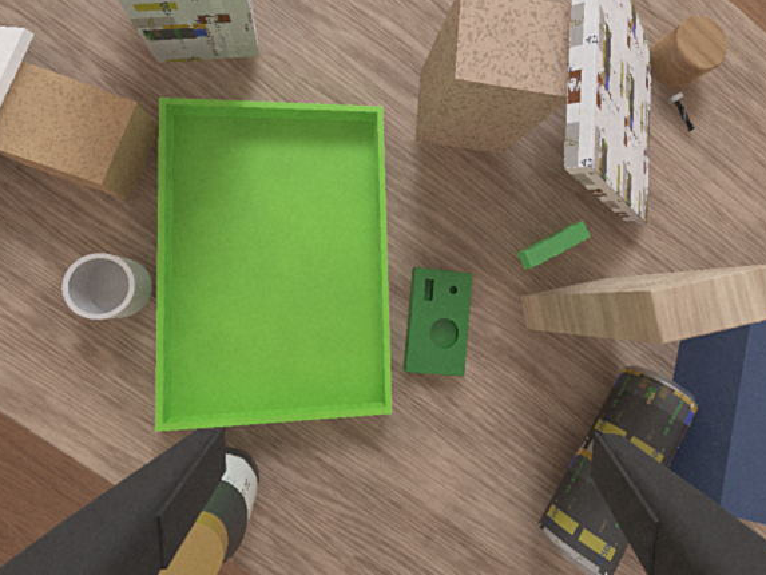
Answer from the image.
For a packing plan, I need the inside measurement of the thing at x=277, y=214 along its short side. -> 13.4 cm
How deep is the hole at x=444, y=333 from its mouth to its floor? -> 0.7 cm
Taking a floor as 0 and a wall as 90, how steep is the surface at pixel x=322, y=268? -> 0 degrees
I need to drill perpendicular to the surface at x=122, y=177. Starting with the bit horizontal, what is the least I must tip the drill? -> 0 degrees
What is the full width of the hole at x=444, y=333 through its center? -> 2.1 cm
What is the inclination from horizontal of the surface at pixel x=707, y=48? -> 0 degrees
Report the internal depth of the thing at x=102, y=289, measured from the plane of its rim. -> 2.7 cm
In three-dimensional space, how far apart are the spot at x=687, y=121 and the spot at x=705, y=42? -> 5.9 cm
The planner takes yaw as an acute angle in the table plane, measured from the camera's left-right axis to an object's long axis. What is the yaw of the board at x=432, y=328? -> 84 degrees
